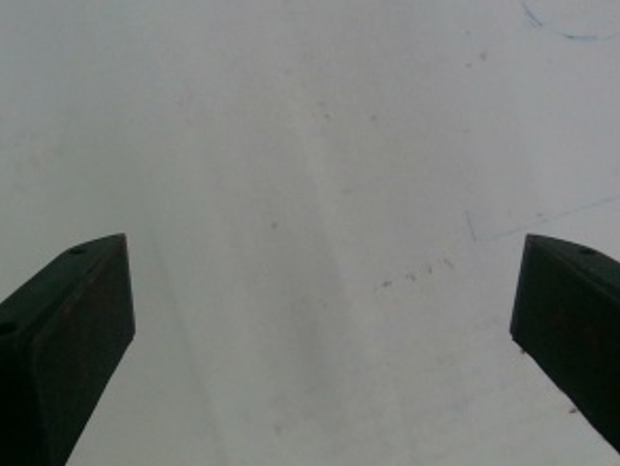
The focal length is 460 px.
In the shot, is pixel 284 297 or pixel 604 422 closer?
pixel 604 422

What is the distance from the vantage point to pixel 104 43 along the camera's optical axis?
0.194 m

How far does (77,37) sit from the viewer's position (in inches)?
7.58

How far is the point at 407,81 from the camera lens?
209mm

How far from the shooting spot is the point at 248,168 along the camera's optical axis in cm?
20.3

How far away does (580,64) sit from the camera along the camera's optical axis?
21.8 cm

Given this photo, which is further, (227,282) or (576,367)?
(227,282)

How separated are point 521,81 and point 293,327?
0.153 m

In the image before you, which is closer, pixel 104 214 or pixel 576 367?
pixel 576 367

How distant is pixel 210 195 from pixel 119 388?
9.6 cm

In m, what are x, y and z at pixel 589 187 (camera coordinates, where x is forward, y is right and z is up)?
(0.222, 0.129, 0.021)

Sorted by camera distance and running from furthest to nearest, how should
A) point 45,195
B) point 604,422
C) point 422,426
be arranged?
point 422,426
point 45,195
point 604,422

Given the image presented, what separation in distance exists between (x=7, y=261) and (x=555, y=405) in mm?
261

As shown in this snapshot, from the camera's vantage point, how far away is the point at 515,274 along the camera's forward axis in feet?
0.723

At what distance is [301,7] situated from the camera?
0.202 m

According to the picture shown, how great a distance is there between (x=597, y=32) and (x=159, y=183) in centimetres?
21.1

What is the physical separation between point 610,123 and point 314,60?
5.54 inches

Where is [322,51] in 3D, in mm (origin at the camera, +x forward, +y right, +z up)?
(204, 5, 80)

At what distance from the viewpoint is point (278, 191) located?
0.673ft

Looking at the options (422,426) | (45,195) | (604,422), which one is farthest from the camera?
(422,426)

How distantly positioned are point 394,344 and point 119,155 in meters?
0.150

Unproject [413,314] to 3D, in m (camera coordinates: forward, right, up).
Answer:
(0.215, 0.047, -0.037)

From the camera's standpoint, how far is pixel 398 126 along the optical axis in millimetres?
210
